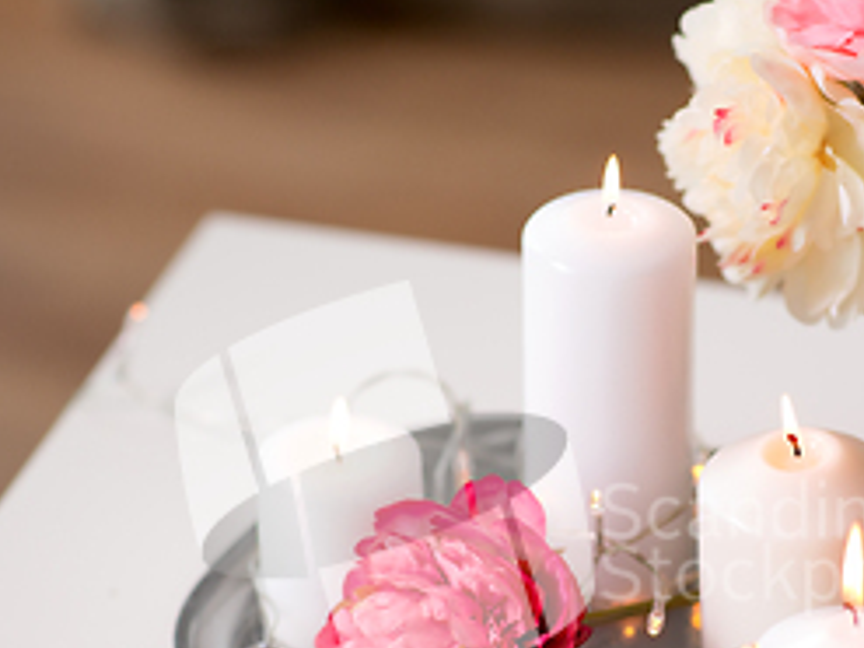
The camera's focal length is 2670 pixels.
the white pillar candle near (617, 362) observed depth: 95.9 centimetres
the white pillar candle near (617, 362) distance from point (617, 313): 1.9 centimetres
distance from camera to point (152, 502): 106.6 centimetres
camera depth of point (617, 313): 95.0 centimetres
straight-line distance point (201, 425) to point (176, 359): 8.4 centimetres
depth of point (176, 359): 117.9 centimetres
